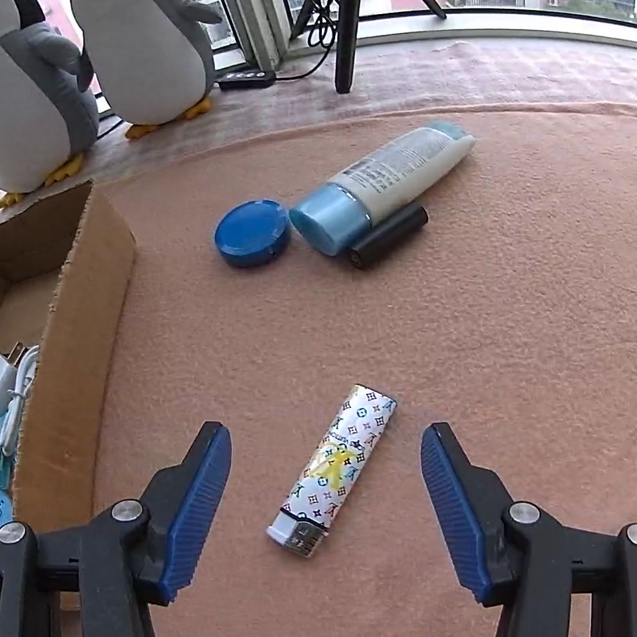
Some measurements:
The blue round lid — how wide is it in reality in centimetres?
4.8 cm

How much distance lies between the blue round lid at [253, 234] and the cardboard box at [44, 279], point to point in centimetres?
19.5 cm

